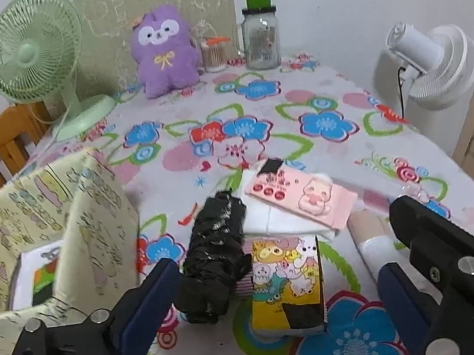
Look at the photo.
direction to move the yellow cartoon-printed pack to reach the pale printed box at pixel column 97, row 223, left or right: left
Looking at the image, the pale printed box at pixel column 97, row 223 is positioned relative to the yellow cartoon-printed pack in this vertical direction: up.
